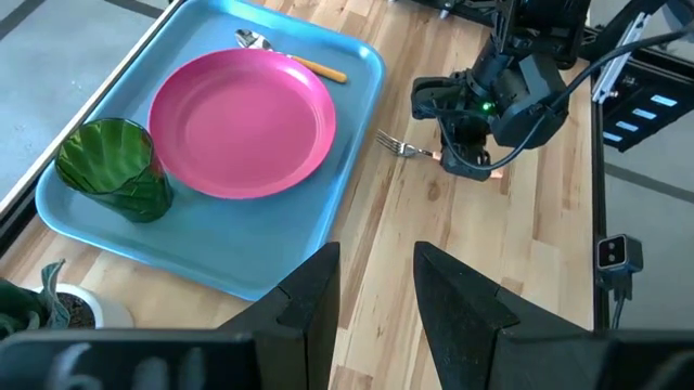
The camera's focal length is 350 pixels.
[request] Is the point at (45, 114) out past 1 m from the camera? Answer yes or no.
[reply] yes
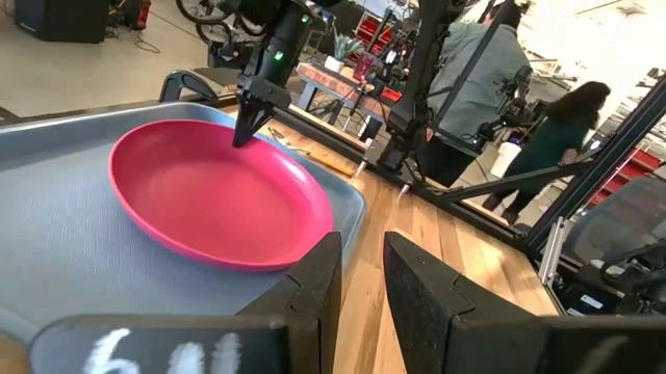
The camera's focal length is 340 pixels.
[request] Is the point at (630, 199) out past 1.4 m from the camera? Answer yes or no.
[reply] yes
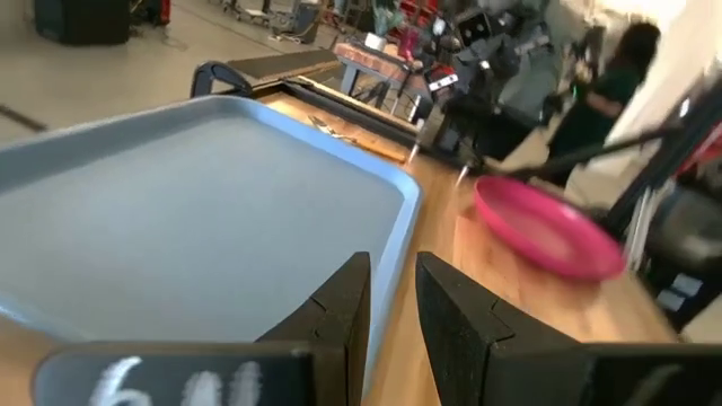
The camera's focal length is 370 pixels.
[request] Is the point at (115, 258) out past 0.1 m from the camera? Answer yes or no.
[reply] yes
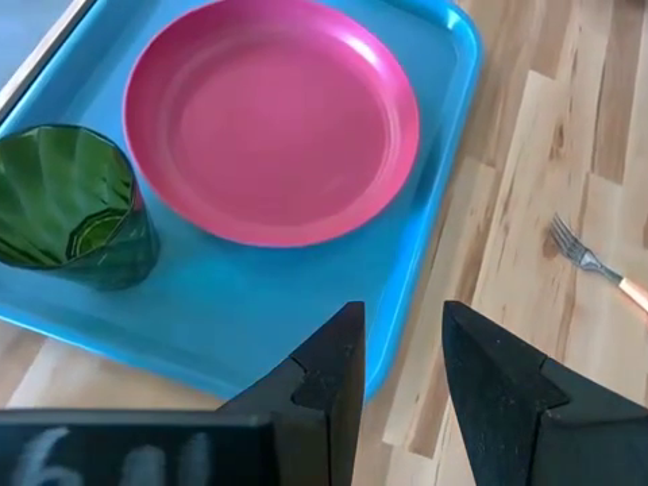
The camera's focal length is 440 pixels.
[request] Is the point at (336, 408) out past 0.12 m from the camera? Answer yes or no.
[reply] no
